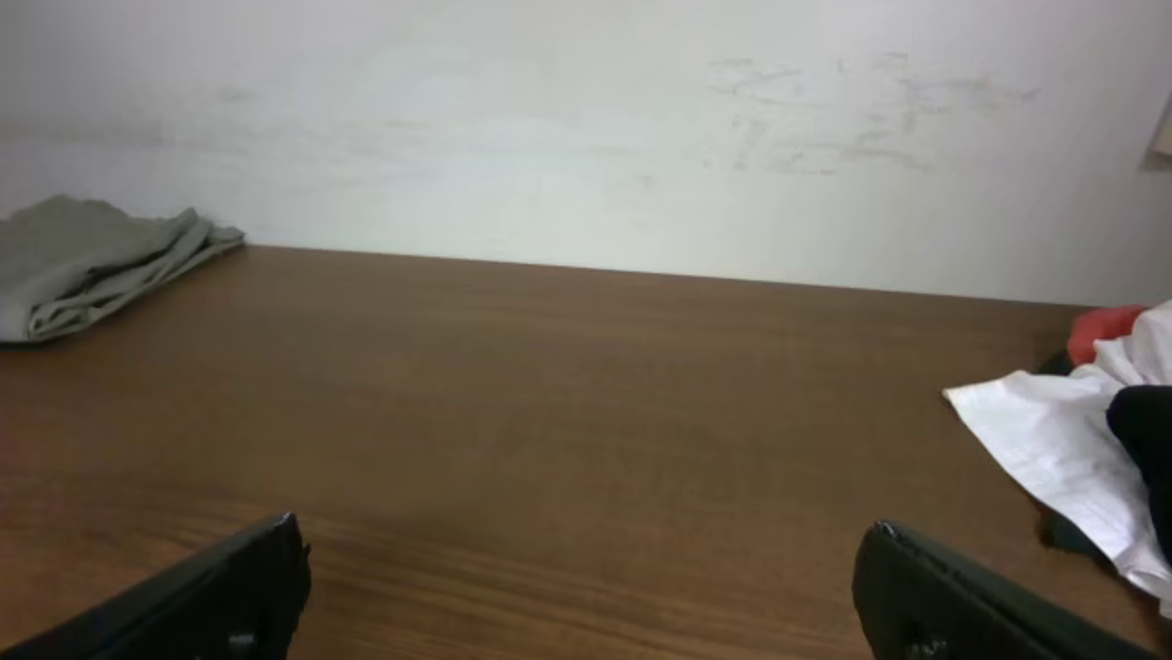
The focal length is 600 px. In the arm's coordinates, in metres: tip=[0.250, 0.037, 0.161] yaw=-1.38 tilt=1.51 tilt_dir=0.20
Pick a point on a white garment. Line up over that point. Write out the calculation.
White garment: pixel (1035, 415)
Spot straight below the gripper: below the image
Gap right in the image ≈ 0.296 m
Gap up in the image ≈ 0.251 m
Image right, in the arm's axes = (cos(yaw), sin(yaw)) = (cos(-1.38), sin(-1.38)) = (0.190, -0.982)
Image up, in the arm's axes = (-sin(yaw), cos(yaw)) = (0.982, 0.190)
Move = gap right * image right + gap up * image up = 0.296 * (0.190, -0.982) + 0.251 * (0.982, 0.190) = (0.303, -0.243) m
Target = tip + move = (0.250, 0.037) + (0.303, -0.243) = (0.553, -0.206) m
Length of the move = sqrt(0.303^2 + (-0.243)^2) = 0.388 m
Already lined up (within 0.02 m)? 0.388 >= 0.02, so no
